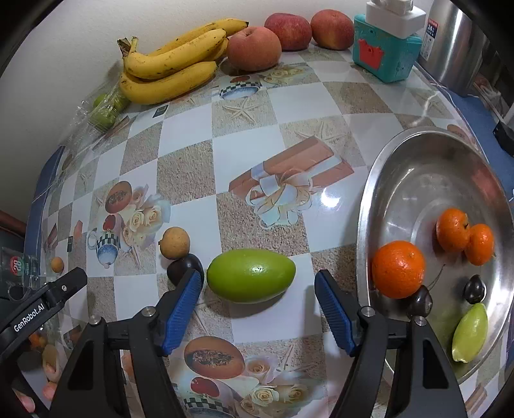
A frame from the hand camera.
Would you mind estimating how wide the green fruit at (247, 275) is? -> 3.5 centimetres
